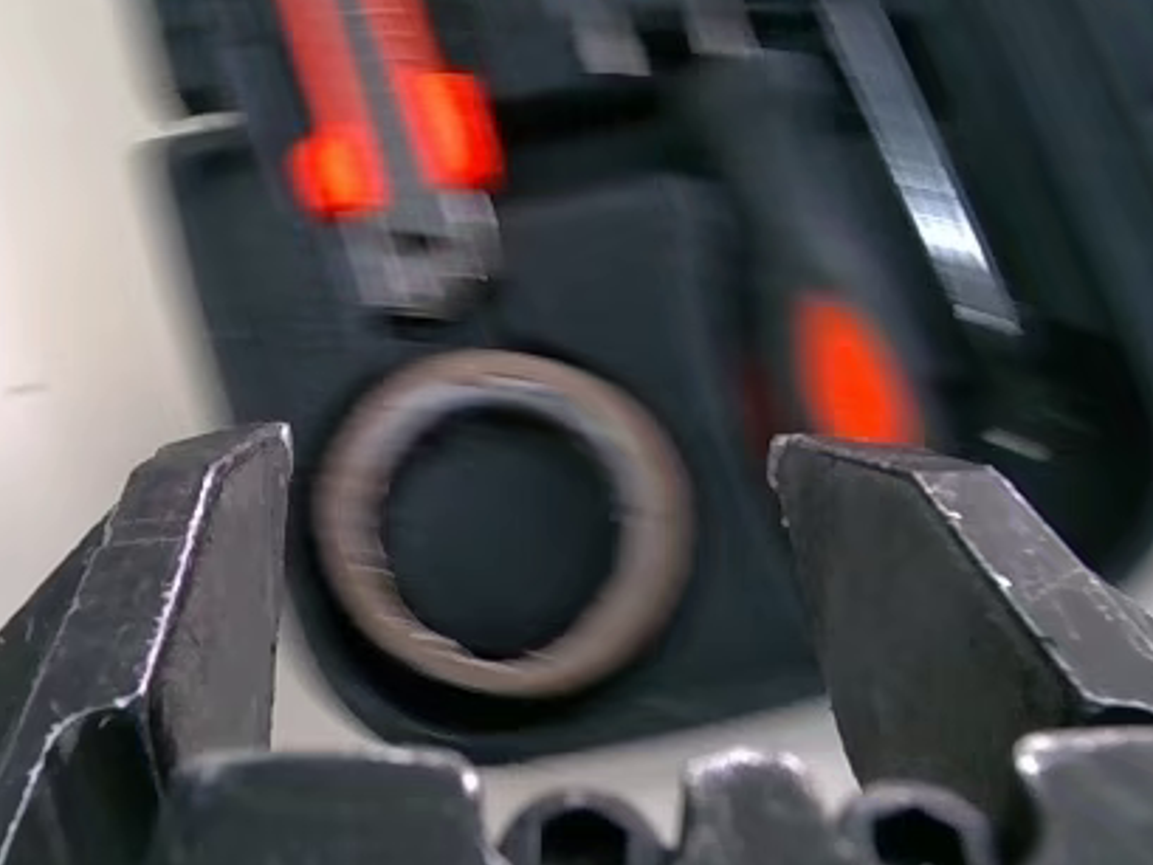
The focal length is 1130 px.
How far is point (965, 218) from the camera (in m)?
0.185
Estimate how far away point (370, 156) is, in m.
0.178
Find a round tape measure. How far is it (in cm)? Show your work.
Pixel: (500, 517)
Opposite edges: (324, 463), (683, 582)
Size in the image = √((683 − 324)² + (582 − 463)²) = 378 px
Physical size ≈ 5.5 cm
Depth = focal length × physical size ÷ size in the image = 1130 × 5.5 ÷ 378 = 16.4 cm
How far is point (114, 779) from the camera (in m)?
0.064
